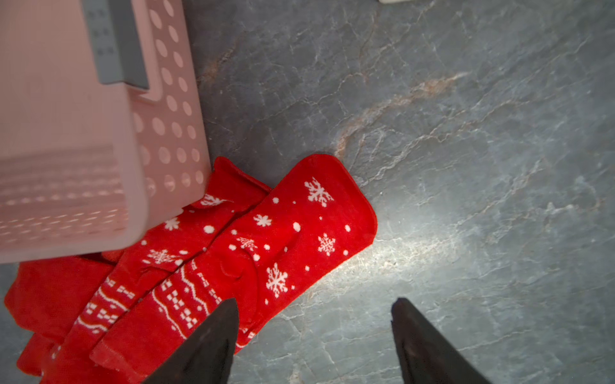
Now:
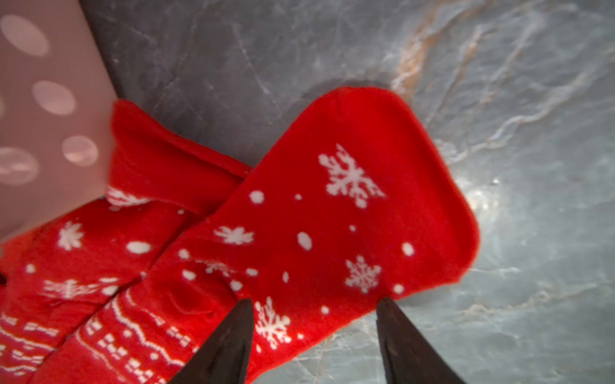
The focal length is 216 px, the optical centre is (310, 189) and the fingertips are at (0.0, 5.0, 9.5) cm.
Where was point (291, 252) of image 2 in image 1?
[289, 233]
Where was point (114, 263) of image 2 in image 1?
[193, 239]
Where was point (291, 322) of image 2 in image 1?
[288, 276]
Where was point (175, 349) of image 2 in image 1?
[212, 305]
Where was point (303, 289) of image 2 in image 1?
[295, 255]
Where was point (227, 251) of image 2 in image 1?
[256, 231]
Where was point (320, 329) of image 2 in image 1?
[304, 282]
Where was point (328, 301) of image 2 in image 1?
[309, 262]
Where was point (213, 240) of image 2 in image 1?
[251, 223]
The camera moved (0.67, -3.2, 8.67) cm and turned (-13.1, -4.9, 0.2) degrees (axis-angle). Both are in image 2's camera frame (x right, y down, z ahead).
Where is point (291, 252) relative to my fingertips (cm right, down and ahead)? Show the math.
Same point in image 1: (289, 233)
Lens distortion: small
With the camera's turn undone = (289, 233) rotated by (13.1, 4.9, -0.2) degrees = (308, 183)
Disparity in y = 183 - 252 = -69 px
Pixels from centre = 183 - 189 = -6 px
Depth = (focal length × move down - pixels from centre × move ahead) / disparity = (216 × (-3.2) - (-6) × 8.67) / (-69) = (-691.2 - (-52.02)) / (-69) = -639.18 / (-69) = 9.3 cm
Right of the camera ≈ -0.8 cm
Down from the camera ≈ 2.5 cm
From the fingertips = (right, down, depth) - fingertips = (-0.8, 2.5, 9.3) - (0.0, 5.0, 9.5) = (-0.8, -2.5, -0.2) cm
If I closed now, would that point be between the fingertips? no
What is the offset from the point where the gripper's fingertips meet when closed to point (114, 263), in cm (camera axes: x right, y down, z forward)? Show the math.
Same point in image 1: (193, 239)
Lens distortion: small
With the camera's turn undone = (193, 239) rotated by (13.1, 4.9, -0.2) degrees = (219, 188)
Disparity in x = 219 - 114 = 105 px
Pixels from centre = 219 - 310 = -91 px
Depth = (focal length × move right - pixels from centre × move ahead) / disparity = (216 × 0.67 - (-91) × 8.67) / 105 = (144.72 - (-788.97)) / 105 = 933.69 / 105 = 8.9 cm
Right of the camera ≈ -8.1 cm
Down from the camera ≈ 2.9 cm
From the fingertips = (right, down, depth) - fingertips = (-8.1, 2.9, 8.9) - (0.0, 5.0, 9.5) = (-8.1, -2.1, -0.6) cm
If I closed now, would that point be between the fingertips? no
